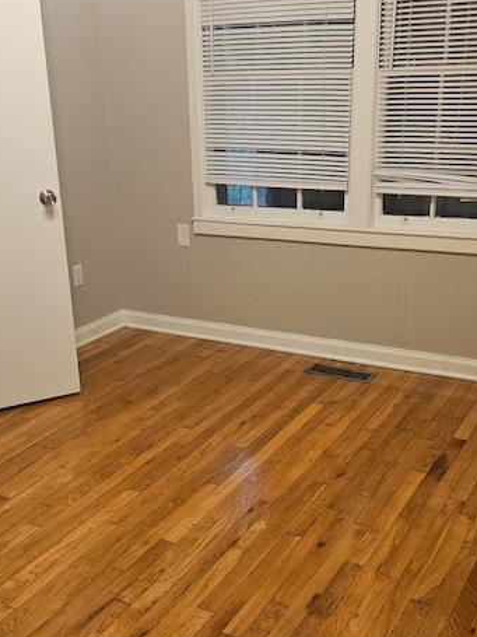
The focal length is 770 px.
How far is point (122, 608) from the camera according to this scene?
221cm

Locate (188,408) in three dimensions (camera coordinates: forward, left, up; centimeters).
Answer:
(362, 24, -43)

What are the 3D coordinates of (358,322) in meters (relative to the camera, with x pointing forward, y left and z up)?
(4.12, -0.63, -0.03)

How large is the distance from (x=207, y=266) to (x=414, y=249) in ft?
3.95

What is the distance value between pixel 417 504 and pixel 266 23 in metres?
2.53

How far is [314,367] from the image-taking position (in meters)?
4.11

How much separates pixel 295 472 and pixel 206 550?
62cm

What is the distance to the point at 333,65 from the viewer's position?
3.89m

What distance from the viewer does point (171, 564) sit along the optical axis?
7.94 feet

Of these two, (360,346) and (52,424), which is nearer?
(52,424)

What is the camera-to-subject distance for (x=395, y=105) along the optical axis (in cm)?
379

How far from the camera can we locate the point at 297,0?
391cm

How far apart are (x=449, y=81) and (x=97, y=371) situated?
7.34ft

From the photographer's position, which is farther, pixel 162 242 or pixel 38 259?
pixel 162 242

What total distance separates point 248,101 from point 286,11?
18.2 inches

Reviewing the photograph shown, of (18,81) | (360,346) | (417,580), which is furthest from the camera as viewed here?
(360,346)

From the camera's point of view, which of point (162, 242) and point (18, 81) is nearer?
point (18, 81)

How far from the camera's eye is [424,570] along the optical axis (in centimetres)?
239

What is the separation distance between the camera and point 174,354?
4.34 m

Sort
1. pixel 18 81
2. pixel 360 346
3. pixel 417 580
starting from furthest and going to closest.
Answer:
pixel 360 346 → pixel 18 81 → pixel 417 580

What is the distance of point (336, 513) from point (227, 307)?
197 centimetres

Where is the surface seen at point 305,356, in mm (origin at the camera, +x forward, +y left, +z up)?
(4269, -366, -214)

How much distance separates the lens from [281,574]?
2371 mm
